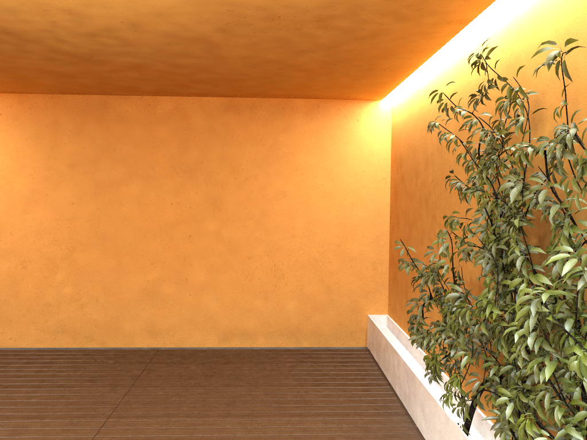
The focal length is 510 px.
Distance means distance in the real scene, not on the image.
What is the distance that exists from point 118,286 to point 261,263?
1725mm

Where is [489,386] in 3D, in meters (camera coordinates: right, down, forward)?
(1.11, 0.94, 2.88)

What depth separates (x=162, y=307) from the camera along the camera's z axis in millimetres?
6109

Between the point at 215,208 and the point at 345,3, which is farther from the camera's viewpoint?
the point at 215,208

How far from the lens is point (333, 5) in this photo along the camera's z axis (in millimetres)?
3082

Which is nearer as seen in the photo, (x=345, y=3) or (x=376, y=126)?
(x=345, y=3)

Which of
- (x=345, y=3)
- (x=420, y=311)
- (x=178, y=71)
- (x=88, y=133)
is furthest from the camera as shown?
(x=88, y=133)

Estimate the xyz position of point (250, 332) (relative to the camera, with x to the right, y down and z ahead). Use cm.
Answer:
(-52, 136, 617)

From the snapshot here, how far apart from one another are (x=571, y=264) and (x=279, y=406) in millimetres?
3245

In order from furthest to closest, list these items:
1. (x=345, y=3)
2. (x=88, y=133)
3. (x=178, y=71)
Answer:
(x=88, y=133)
(x=178, y=71)
(x=345, y=3)

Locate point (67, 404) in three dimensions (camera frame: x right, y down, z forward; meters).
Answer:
(-1.97, 1.60, 4.43)

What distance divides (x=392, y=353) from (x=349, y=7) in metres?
3.21

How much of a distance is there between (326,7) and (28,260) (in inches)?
188

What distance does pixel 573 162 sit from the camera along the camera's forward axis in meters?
1.86

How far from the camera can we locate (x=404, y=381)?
445cm

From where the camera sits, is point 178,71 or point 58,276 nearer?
point 178,71

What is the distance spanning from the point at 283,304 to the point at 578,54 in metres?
4.45

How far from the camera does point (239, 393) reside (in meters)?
4.69

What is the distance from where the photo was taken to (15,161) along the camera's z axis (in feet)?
19.5

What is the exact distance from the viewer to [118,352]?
5896 mm

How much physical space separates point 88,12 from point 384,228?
4.06 metres

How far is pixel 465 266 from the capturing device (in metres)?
3.75

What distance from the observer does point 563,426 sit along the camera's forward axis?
8.10 ft
